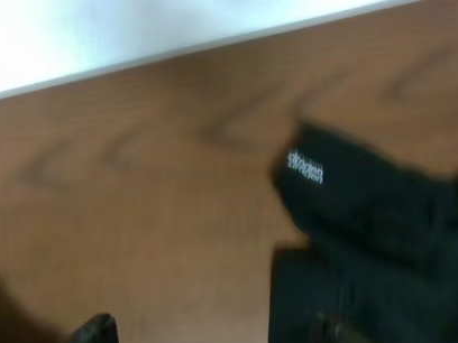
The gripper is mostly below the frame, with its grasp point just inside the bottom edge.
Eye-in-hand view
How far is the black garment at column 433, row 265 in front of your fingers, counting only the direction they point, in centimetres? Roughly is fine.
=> 22 cm
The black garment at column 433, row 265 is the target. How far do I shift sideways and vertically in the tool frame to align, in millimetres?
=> right by 212 mm, then down by 137 mm
